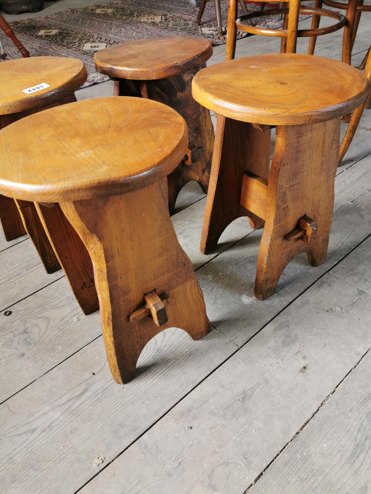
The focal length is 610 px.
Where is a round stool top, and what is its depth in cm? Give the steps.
Position in the image: (152, 58)
Opposite edges: (96, 65), (211, 50)
Size in the image = √((211 - 96)² + (65 - 50)²) = 116 px
Actual size ≈ 30.0 cm
Depth = focal length × actual size / size in the image = 610 × 30.0 / 116 = 157.8 cm
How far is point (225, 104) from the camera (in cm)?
122.1
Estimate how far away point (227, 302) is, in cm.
146.8
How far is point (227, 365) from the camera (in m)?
1.34
